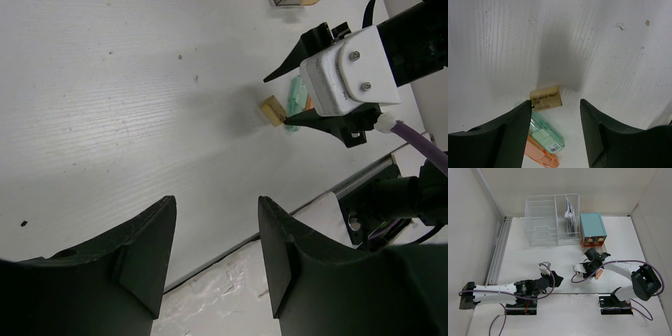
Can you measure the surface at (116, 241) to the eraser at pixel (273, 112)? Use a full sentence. A string stretched from the surface at (116, 241) to the eraser at pixel (273, 112) would measure 0.284 m.
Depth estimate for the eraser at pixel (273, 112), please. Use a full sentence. The eraser at pixel (273, 112) has a depth from the camera of 0.336 m.
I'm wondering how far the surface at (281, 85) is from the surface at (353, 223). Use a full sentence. A straight line from the surface at (353, 223) to the surface at (281, 85) would be 0.227 m long.
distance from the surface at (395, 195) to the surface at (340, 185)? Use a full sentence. Between the surface at (395, 195) and the surface at (340, 185), the distance is 0.078 m.
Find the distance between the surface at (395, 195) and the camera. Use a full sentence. Looking through the camera, the surface at (395, 195) is about 0.399 m away.
